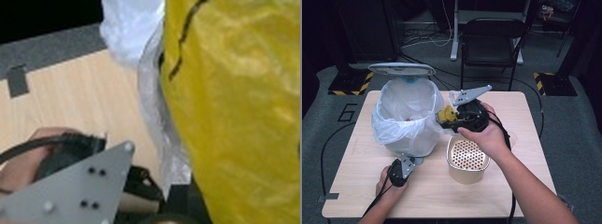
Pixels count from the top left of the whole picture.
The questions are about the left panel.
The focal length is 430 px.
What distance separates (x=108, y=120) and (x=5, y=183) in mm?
158

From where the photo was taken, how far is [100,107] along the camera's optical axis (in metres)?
0.506

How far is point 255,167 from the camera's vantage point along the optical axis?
0.064 m

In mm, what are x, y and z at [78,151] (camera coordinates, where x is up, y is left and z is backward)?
(-29, 49, -320)

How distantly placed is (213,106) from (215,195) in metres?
0.015

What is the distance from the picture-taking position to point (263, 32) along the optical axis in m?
0.061

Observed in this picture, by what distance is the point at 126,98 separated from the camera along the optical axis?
1.664 ft

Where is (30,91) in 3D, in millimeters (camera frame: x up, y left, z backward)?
(22, 136, -541)

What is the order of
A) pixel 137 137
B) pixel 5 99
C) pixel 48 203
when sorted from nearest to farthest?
pixel 48 203 → pixel 137 137 → pixel 5 99

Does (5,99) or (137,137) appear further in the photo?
(5,99)

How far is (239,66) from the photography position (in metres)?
0.061

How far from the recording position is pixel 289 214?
64 millimetres

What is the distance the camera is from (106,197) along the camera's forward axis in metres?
0.281

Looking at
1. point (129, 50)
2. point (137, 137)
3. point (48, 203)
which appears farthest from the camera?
point (137, 137)

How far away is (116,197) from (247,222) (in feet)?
0.731

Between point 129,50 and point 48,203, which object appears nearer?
point 129,50

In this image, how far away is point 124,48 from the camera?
23.7cm

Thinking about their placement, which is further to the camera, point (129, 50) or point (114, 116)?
point (114, 116)

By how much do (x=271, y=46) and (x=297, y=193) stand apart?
0.074 feet

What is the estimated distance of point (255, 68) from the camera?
60mm

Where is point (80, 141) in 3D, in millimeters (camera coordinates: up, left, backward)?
(-22, 48, -323)

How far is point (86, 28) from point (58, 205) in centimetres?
135.6
